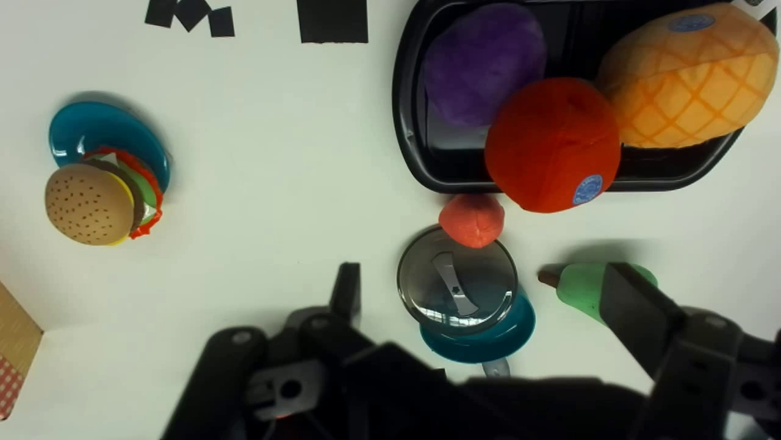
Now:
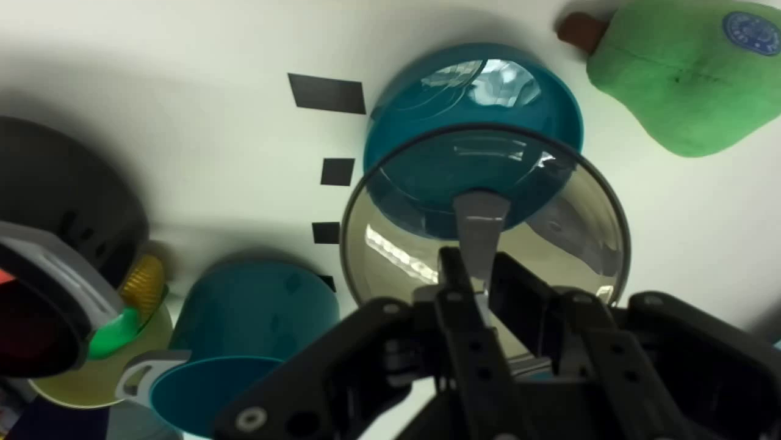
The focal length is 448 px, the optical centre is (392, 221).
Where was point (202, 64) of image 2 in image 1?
[372, 307]
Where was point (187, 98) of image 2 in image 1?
[365, 320]
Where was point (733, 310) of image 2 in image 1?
hidden
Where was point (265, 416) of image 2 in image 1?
on the gripper
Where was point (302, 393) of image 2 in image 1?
on the gripper
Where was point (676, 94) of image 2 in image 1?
[593, 311]
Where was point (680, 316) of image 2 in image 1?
on the gripper
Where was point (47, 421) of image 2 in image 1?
out of view
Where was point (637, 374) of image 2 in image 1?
on the gripper
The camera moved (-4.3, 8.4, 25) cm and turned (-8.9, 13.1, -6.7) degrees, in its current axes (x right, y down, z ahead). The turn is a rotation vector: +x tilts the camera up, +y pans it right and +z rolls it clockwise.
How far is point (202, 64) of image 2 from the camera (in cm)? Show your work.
Same point in image 1: (372, 307)
Lens distortion: small
Corrected for the turn = (372, 307) rotated by (8.9, -13.1, 6.7) degrees = (262, 229)
Parallax in y = 229 − 64 = 165 px
Pixels from centre = 229 − 221 = 8 px
Depth = (focal length × move down − pixels from centre × move ahead) ÷ parallax = (448 × 8.4 − 8 × 25) ÷ 165 = (3763.2 − 200) ÷ 165 = 3563.2 ÷ 165 = 21.6 cm
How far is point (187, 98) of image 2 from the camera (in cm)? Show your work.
Same point in image 1: (365, 320)
Lens distortion: small
Corrected for the turn = (365, 320) rotated by (8.9, -13.1, 6.7) degrees = (253, 241)
Parallax in y = 241 − 98 = 143 px
Pixels from centre = 241 − 221 = 20 px
Depth = (focal length × move down − pixels from centre × move ahead) ÷ parallax = (448 × 8.4 − 20 × 25) ÷ 143 = (3763.2 − 500) ÷ 143 = 3263.2 ÷ 143 = 22.8 cm
